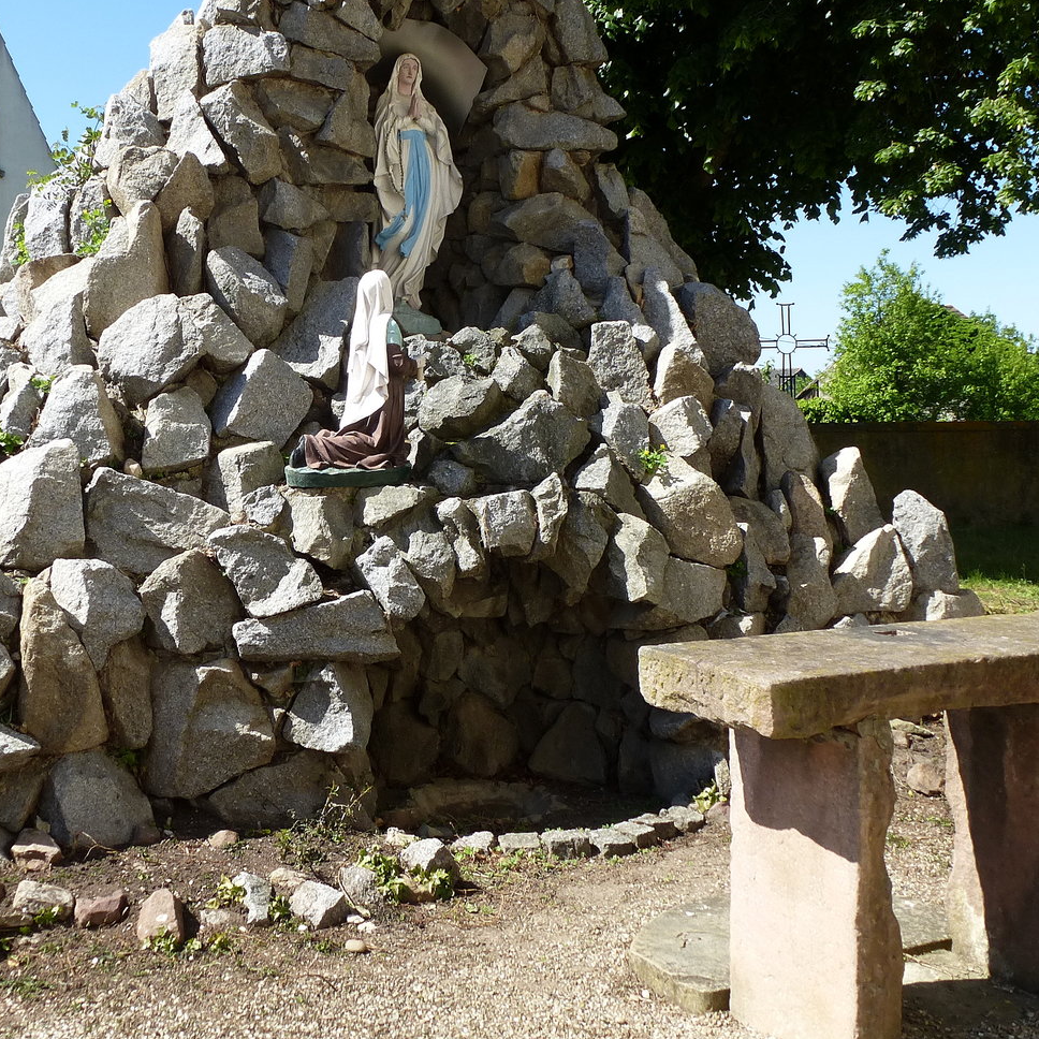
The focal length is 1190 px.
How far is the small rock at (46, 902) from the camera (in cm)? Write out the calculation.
Opposite edges: (13, 895), (74, 905)
True span: about 28.5 cm
Apparent span = sqrt((74 - 13)^2 + (905 - 895)^2) = 62 px
Distance from the camera = focal length * true span / apparent span = 1190 * 28.5 / 62 = 547.0 cm
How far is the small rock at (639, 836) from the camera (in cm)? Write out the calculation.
Opposite edges: (612, 826), (659, 841)
True span: about 28.7 cm
Apparent span = sqrt((659 - 612)^2 + (841 - 826)^2) = 49 px
Distance from the camera = focal length * true span / apparent span = 1190 * 28.7 / 49 = 697.0 cm
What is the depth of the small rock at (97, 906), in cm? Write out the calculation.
Opposite edges: (73, 916), (128, 904)
True span: about 25.4 cm
Apparent span = sqrt((128 - 73)^2 + (916 - 904)^2) = 56 px
Distance from the camera = focal length * true span / apparent span = 1190 * 25.4 / 56 = 539.8 cm
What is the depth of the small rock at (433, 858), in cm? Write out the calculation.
Opposite edges: (399, 856), (458, 865)
True span: about 30.4 cm
Apparent span = sqrt((458 - 399)^2 + (865 - 856)^2) = 60 px
Distance from the camera = focal length * true span / apparent span = 1190 * 30.4 / 60 = 602.9 cm
